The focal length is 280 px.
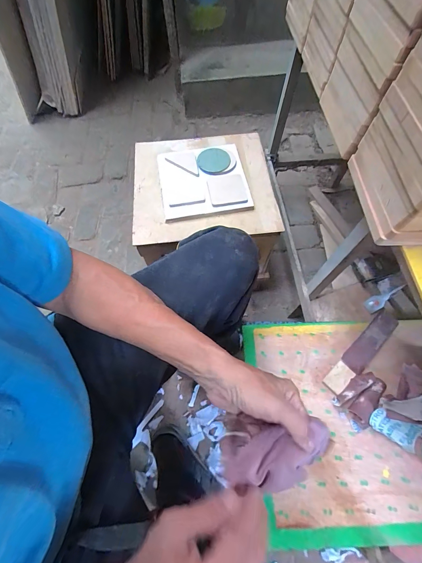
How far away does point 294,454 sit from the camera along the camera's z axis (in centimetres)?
29.4

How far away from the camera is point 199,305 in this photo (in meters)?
0.370

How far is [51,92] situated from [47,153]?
289mm

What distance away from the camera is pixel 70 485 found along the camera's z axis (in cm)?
30.5

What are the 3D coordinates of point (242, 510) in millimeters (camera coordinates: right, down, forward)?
(28, 209, 264)

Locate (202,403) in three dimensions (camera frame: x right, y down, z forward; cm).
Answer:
(-2.5, 34.4, 80.2)

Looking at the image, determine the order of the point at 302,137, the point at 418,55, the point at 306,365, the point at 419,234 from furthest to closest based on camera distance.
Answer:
the point at 302,137, the point at 306,365, the point at 419,234, the point at 418,55

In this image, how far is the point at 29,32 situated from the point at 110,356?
1.438 metres

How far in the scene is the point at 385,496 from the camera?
0.547 m

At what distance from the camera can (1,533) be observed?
0.215 m

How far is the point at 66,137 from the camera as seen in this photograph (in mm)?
1309

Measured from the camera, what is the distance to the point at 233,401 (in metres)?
0.303

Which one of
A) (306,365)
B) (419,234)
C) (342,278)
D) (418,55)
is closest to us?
(418,55)

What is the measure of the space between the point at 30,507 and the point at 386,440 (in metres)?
0.624

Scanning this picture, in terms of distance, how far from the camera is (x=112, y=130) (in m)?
1.296

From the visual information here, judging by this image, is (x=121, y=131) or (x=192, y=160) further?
(x=121, y=131)

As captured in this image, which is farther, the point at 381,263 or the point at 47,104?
the point at 47,104

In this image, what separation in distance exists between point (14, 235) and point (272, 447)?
349 millimetres

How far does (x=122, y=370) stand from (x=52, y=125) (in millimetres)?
1488

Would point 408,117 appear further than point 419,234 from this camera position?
No

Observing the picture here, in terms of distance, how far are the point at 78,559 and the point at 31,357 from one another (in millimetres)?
250

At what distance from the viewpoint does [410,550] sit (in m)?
0.530

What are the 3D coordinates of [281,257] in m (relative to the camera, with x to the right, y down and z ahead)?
(0.253, -0.090, 0.987)
